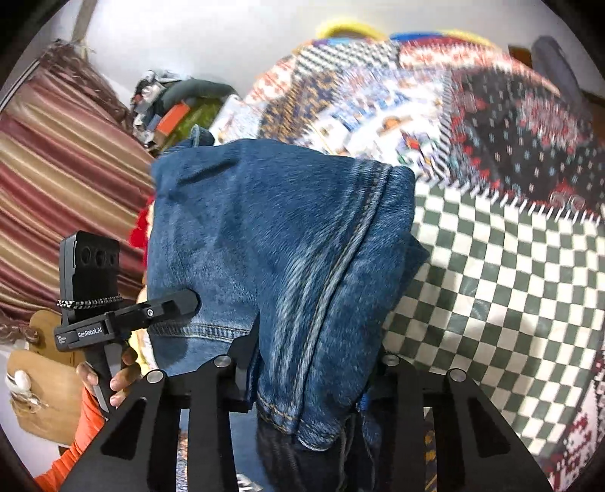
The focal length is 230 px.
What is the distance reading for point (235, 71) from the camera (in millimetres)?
1149

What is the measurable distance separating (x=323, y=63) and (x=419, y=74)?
230 mm

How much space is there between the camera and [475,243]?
150 millimetres

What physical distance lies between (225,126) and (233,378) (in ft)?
2.174

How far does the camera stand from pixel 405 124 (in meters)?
0.198

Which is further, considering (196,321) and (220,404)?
(196,321)

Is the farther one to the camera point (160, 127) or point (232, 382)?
point (160, 127)

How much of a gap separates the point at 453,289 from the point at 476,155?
13.1cm

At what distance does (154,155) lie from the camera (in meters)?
1.420

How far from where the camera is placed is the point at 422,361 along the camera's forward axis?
15.2cm

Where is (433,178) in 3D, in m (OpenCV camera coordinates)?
(0.118, -0.070, 0.182)

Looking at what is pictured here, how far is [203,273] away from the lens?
0.145m

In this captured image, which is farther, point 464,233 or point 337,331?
point 464,233

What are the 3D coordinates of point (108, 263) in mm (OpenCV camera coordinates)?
(-215, 9, 187)

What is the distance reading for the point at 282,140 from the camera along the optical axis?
0.401 metres

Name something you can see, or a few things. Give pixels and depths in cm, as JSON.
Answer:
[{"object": "patchwork bedspread", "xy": [492, 265], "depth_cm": 13.9}]

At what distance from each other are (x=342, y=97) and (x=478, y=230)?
330 mm

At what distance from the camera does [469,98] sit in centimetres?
17.6
